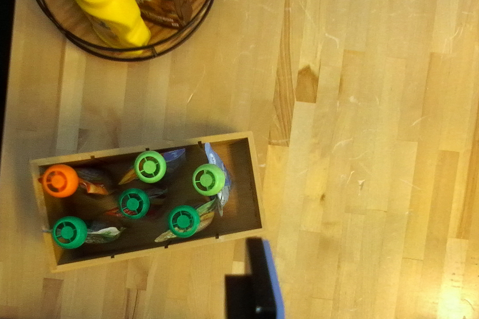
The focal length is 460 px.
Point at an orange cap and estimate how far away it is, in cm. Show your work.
Pixel: (60, 180)
Endpoints: (42, 186), (77, 175)
Apparent size = sqrt((77 - 42)**2 + (186 - 175)**2) = 37 px
Real size ~ 3.5 cm
Depth = focal length * real size / apparent size = 460 * 3.5 / 37 = 43.5 cm
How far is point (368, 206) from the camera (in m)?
0.61
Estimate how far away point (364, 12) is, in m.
0.60
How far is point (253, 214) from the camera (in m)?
0.60
